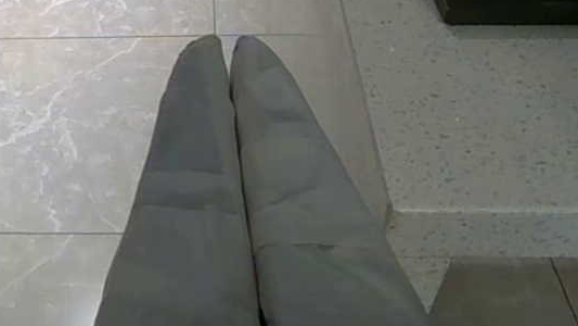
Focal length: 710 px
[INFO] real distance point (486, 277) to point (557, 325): 129 mm
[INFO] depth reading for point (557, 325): 1302 mm
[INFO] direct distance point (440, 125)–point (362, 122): 43 mm
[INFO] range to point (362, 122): 422 mm
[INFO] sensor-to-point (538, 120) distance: 417 mm
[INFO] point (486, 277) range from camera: 1344 mm
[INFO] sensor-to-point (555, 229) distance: 383 mm
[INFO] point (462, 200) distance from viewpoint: 373 mm
